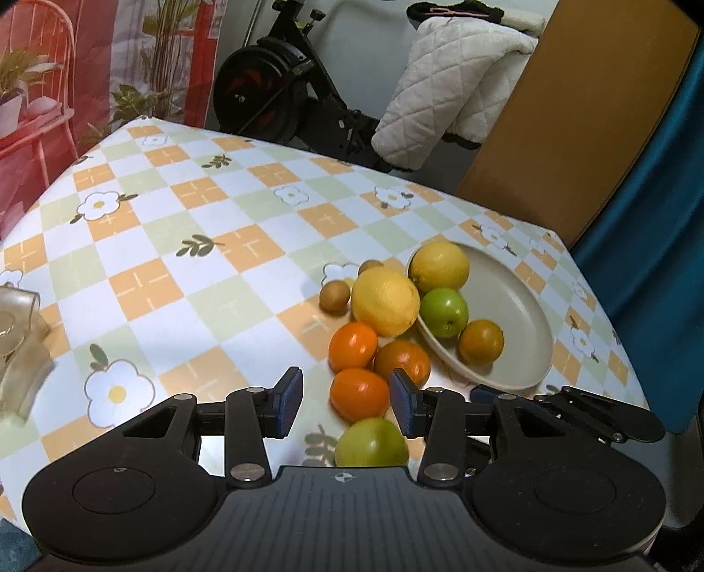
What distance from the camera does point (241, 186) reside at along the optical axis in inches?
14.83

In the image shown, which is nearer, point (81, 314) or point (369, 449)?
point (369, 449)

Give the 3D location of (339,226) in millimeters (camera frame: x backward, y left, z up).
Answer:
(-381, 4, 83)

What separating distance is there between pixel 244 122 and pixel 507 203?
105.8 centimetres

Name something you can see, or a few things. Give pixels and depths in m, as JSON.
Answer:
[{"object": "quilted white garment", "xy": [440, 88], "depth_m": 0.675}, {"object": "checked tablecloth", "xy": [185, 247], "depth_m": 0.289}, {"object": "green apple", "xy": [372, 442], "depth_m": 0.184}, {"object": "large lemon", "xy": [385, 302], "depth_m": 0.253}, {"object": "beige plate", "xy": [524, 317], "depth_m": 0.363}, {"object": "exercise bike", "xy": [282, 84], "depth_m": 1.000}]

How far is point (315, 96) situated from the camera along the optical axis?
3.531ft

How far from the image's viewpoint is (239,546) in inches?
1.57

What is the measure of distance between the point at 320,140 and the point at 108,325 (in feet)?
3.61

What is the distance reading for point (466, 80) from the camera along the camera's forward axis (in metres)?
0.64

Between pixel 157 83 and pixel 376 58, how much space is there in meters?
0.87

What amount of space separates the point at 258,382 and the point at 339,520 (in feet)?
0.64

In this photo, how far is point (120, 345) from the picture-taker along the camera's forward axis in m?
0.21

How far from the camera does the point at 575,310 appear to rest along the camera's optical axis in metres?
0.44

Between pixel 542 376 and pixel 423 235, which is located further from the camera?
pixel 423 235

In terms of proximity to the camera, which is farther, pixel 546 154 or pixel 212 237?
pixel 546 154

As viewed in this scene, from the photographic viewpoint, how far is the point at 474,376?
0.26 metres

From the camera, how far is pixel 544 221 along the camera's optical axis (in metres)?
0.66

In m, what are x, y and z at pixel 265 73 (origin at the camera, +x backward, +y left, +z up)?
(-1.004, 0.293, 0.845)
